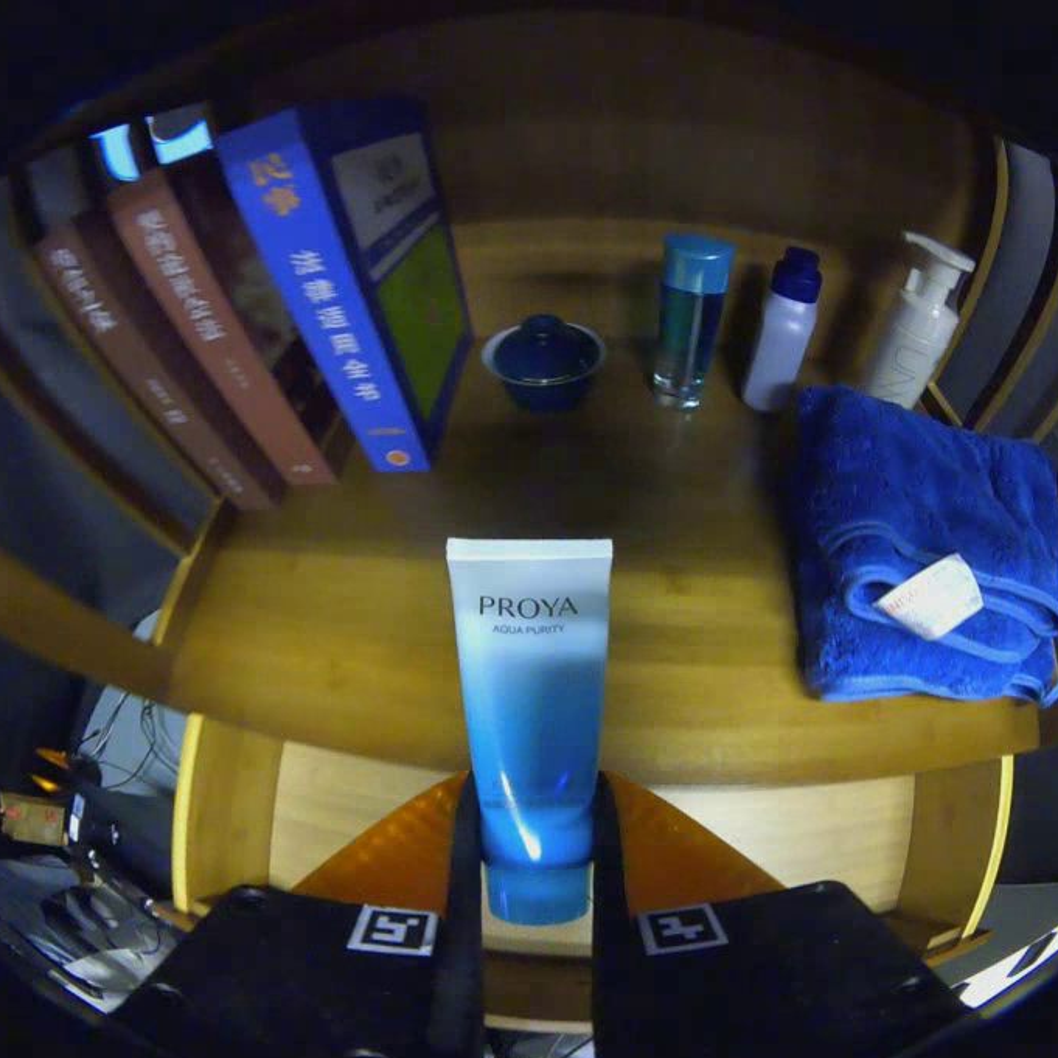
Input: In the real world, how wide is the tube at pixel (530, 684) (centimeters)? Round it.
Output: Approximately 3cm.
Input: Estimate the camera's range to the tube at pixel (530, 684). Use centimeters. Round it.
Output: I'd say 11cm.
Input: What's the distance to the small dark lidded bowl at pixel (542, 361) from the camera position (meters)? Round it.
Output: About 0.28m from the camera.
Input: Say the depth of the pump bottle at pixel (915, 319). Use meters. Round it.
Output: The depth is 0.20m.
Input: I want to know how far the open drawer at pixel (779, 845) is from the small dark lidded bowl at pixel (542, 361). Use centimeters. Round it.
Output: 38cm or so.
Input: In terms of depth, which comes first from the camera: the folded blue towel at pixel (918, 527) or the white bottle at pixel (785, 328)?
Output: Looks like the folded blue towel.
